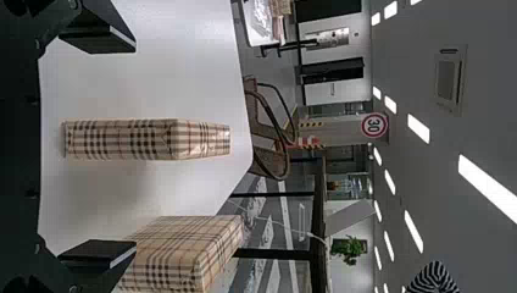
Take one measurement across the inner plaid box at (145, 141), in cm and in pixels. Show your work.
Real span ≈ 3.2 cm
Endpoints: (145, 119), (145, 159)
Span in the image = 159 - 119 = 40 px
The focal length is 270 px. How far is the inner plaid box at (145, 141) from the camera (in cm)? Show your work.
Distance = focal length * real span / span in the image = 270 * 3.2 / 40 = 21.6 cm
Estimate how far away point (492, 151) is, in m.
2.874
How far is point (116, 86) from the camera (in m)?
0.283
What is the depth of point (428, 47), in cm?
440.2
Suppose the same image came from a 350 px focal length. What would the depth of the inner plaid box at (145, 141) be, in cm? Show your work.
Distance = focal length * real span / span in the image = 350 * 3.2 / 40 = 28.0 cm
